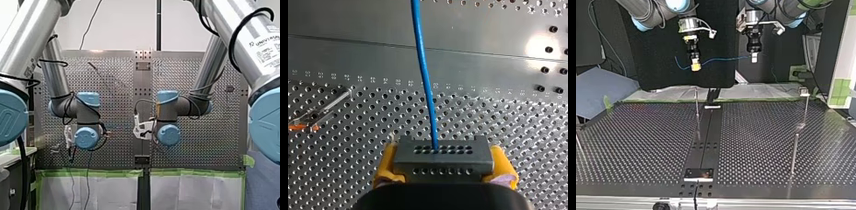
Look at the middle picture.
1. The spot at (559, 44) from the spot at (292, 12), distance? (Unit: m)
0.398m
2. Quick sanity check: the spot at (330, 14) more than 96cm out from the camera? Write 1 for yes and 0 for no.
0
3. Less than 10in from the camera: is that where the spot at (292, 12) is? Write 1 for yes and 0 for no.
0
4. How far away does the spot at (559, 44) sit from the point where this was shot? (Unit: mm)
419mm
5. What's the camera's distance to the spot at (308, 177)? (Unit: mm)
493mm
